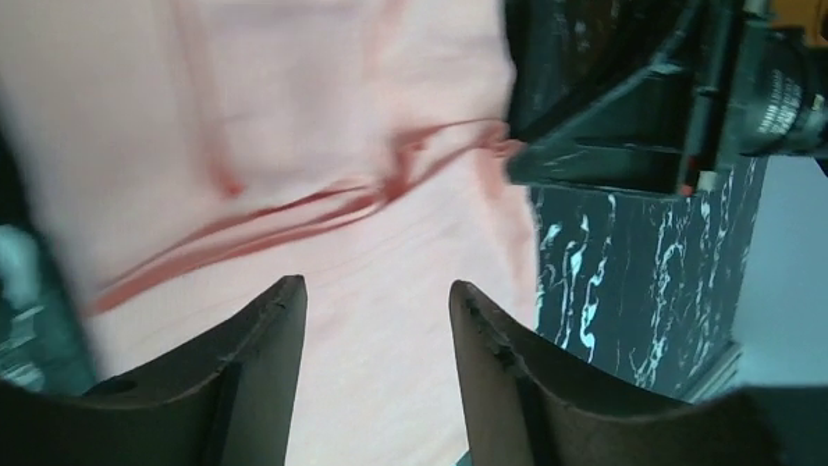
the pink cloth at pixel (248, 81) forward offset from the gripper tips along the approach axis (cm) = 7
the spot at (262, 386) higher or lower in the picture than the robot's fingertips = lower
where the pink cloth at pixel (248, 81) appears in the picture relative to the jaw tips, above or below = above
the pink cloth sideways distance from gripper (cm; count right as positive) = -4
